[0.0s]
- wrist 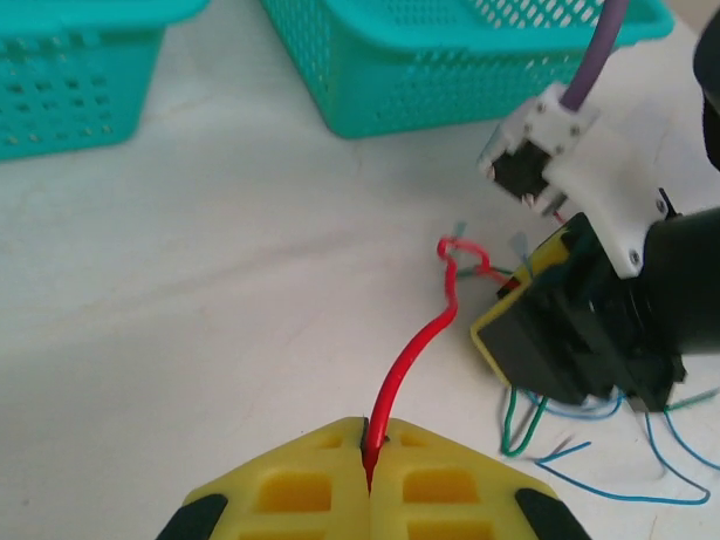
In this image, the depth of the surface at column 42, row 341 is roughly 201 mm.
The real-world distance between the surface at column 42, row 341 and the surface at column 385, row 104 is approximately 215 mm.
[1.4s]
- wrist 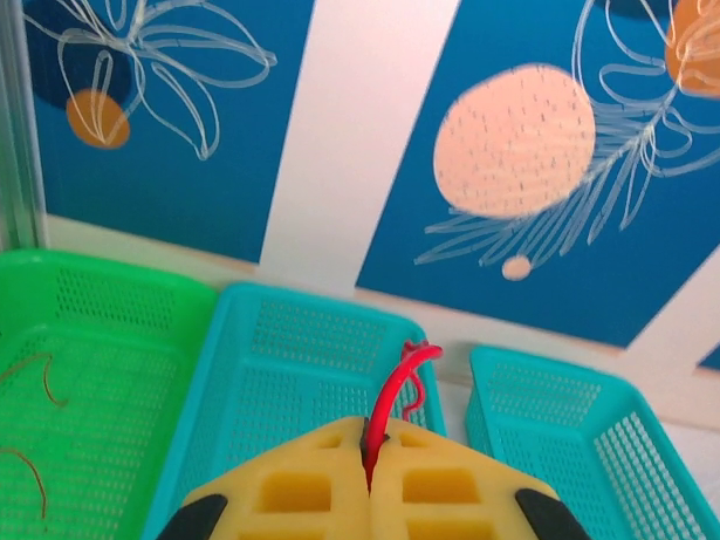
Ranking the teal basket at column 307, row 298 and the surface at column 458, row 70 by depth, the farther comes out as the teal basket at column 307, row 298.
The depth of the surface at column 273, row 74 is 443 mm.
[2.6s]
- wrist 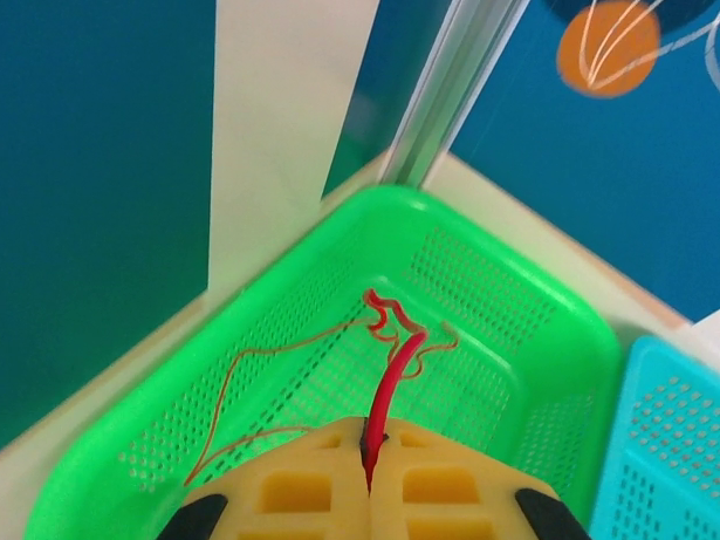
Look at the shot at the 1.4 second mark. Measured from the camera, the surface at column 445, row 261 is 573 mm away.
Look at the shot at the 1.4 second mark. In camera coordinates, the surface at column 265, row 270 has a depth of 580 mm.
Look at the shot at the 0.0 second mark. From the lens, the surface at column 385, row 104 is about 274 mm away.
